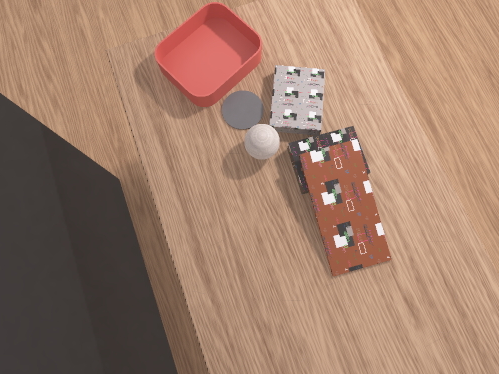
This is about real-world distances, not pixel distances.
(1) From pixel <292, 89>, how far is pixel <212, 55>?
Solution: 8.0 inches.
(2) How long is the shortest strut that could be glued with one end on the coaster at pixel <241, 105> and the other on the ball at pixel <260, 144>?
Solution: 0.9 inches.
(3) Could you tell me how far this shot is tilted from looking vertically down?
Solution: 14 deg.
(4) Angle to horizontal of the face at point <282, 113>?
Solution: 0 deg.
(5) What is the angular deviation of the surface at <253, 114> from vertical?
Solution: 90 deg.
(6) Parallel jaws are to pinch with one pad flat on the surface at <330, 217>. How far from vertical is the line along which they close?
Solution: 12 deg.
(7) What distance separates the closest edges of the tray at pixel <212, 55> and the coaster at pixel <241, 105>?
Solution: 0.3 inches.
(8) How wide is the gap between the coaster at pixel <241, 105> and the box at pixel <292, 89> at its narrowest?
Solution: 0.6 inches.
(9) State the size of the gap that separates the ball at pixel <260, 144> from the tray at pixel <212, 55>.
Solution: 4.2 inches.
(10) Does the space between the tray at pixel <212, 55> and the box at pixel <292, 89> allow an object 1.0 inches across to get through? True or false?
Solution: True.
